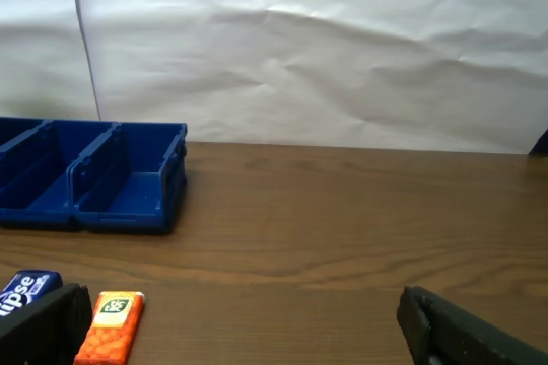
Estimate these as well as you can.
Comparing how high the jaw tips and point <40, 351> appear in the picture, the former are higher.
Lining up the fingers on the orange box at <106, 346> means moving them 4 inches left and 6 inches down.
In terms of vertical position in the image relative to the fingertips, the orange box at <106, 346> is further down.
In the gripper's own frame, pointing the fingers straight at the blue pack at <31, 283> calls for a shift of 7 inches left and 5 inches down.
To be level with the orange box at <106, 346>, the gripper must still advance 3 inches.
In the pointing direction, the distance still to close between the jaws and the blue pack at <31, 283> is 5 inches.
